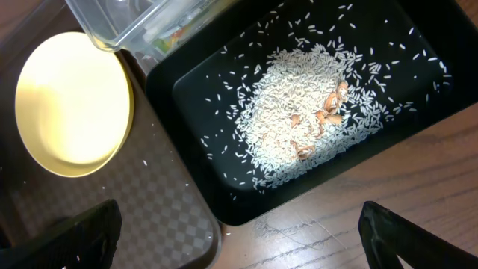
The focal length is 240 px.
Please tell me the depth of the glossy yellow plate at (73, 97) as seen from the camera. A rough figure will do.
327 millimeters
Must the jaws be moved left so they line up with the glossy yellow plate? Yes or no?
Yes
